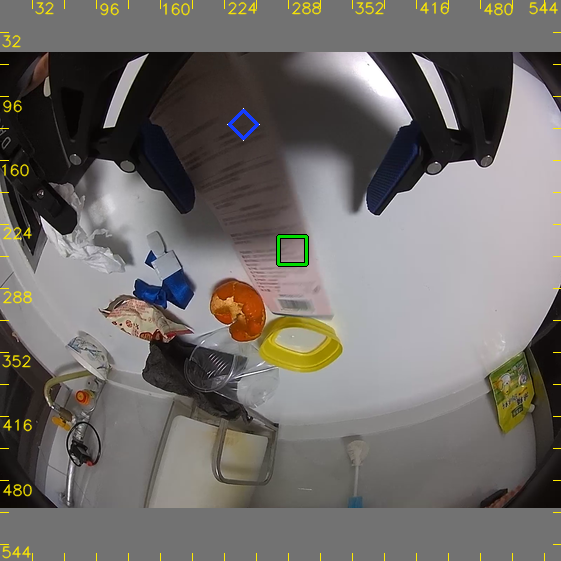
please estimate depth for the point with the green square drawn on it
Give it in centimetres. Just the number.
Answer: 15.0
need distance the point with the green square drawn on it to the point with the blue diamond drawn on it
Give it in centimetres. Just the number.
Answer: 9.1
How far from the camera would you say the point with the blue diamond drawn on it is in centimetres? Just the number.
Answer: 10.2
